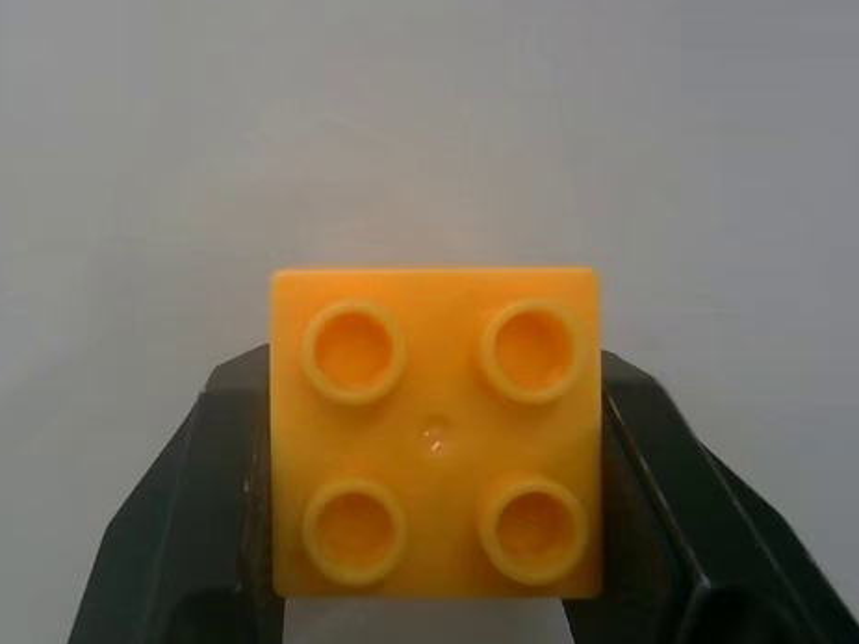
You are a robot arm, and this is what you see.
### What's the minimum gripper opening that fits around the orange cube?
33 millimetres

### How far into the scene is the orange cube, counting from the camera?
74 millimetres

